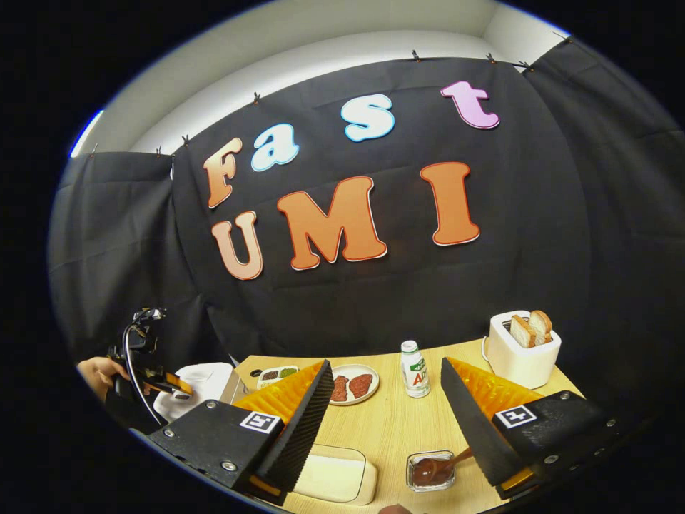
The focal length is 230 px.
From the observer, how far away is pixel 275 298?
0.927m

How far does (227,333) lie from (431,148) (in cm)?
138.3

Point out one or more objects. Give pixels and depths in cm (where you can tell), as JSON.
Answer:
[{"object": "small bottle", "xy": [415, 368], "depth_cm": 43.4}, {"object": "cooker", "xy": [205, 378]}, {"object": "cream lidded box", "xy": [333, 480]}, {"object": "small square holder", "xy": [415, 480]}, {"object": "wooden table", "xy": [394, 428], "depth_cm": 36.4}]

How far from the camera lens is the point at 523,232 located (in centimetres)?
59.8

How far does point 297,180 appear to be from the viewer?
0.806 meters

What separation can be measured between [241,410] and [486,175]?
847 millimetres

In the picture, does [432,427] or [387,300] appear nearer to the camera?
[432,427]

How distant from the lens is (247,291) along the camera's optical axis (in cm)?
97.4

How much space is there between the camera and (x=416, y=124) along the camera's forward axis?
0.650m

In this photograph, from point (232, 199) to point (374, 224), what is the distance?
653 mm

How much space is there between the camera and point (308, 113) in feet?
2.483

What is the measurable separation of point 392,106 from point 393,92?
9.0 cm

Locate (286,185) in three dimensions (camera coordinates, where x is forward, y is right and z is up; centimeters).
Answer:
(82.3, -22.3, 30.9)

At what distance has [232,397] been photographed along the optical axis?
42.1 cm

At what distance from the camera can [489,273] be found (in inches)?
25.94

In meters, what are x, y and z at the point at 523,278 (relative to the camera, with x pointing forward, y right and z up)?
(0.618, 0.631, -0.084)

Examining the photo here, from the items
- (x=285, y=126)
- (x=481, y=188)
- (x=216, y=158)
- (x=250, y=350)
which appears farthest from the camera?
(x=250, y=350)

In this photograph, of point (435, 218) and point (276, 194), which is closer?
point (435, 218)
